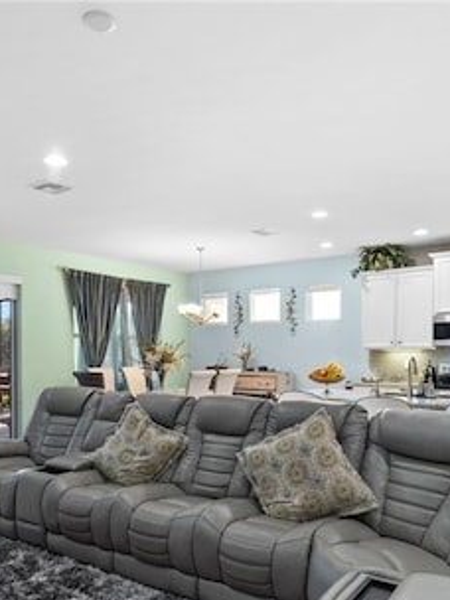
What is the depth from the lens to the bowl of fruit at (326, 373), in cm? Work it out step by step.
Edges: (310, 380), (342, 367)
True size parallel to the image plane ≈ 30.4 cm
Size in the image = sqrt((342 - 310)^2 + (380 - 367)^2) = 35 px
Focal length ≈ 540 px
Distance from the camera = focal length * true size / size in the image = 540 * 30.4 / 35 = 469.0 cm
